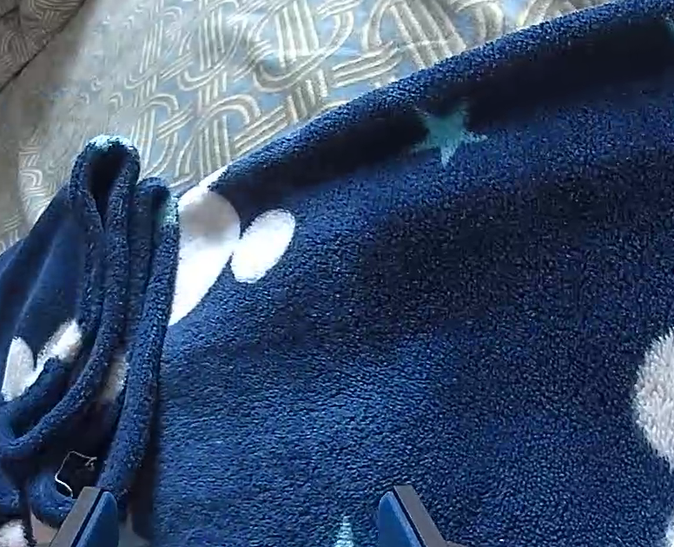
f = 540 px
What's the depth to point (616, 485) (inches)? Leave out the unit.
3.7

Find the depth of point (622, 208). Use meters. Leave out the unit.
0.116

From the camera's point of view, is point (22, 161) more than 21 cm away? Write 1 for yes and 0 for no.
1

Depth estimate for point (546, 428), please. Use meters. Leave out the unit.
0.108

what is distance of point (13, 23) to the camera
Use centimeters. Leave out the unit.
59.2

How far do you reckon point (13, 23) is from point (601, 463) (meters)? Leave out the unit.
0.804

